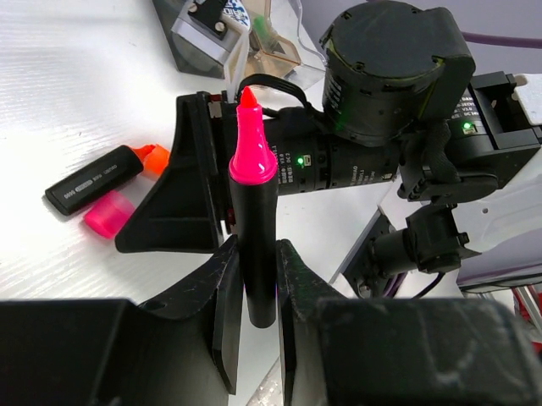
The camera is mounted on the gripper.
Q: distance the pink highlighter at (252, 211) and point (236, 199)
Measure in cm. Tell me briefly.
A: Approximately 0.7 centimetres.
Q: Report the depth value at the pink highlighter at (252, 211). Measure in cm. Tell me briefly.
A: Looks like 11.2 centimetres.
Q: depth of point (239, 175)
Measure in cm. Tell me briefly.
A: Roughly 10.4 centimetres.
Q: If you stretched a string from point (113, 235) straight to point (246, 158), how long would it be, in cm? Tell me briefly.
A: Straight line: 19.2 centimetres.
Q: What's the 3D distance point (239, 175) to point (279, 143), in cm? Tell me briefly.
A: Just about 11.5 centimetres.
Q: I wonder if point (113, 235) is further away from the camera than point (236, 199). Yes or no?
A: Yes.
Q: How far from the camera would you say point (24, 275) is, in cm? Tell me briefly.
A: I'd say 21.0 centimetres.
